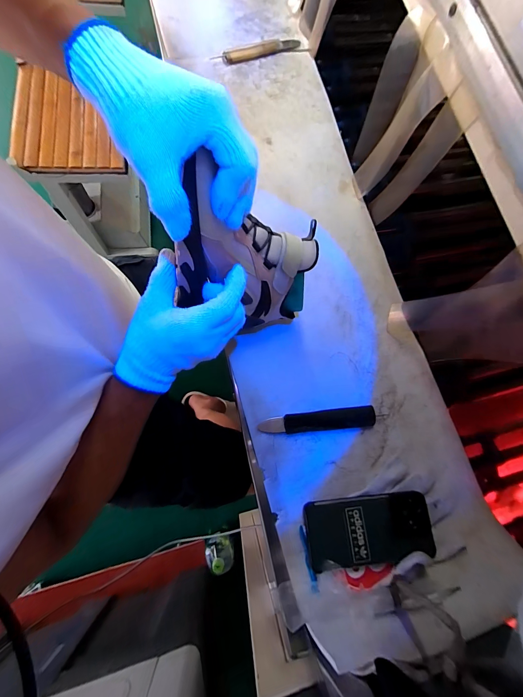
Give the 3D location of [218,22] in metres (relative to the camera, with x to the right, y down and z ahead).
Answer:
(-0.088, -0.665, 0.598)

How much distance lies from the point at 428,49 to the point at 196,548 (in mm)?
1187

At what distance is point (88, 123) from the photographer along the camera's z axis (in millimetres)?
793

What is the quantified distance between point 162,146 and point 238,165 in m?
0.061

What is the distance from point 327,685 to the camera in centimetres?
31.5

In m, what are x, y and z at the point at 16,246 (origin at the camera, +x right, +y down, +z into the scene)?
(-0.178, -0.074, 0.213)

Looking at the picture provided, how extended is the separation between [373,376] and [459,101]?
1.137 ft

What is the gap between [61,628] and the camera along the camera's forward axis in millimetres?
718

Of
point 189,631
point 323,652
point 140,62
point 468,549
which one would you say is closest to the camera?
point 140,62

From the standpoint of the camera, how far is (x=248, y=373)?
433 millimetres

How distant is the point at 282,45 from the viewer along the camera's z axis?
1.937 feet

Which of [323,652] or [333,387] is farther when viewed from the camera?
[333,387]

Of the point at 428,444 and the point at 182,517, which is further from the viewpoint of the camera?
the point at 182,517

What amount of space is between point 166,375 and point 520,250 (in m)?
0.398

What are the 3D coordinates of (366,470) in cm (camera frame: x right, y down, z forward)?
(14.7, 17.2, 41.3)

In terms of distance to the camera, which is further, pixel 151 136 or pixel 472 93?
pixel 472 93

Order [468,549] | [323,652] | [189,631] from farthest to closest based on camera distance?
[189,631] → [468,549] → [323,652]

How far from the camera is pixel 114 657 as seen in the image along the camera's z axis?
22.42 inches

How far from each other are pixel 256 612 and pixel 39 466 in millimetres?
430

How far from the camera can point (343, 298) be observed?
474 millimetres

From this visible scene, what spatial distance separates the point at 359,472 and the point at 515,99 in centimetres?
44.2

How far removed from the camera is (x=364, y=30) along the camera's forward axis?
2.333 ft

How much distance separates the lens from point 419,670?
0.797 ft
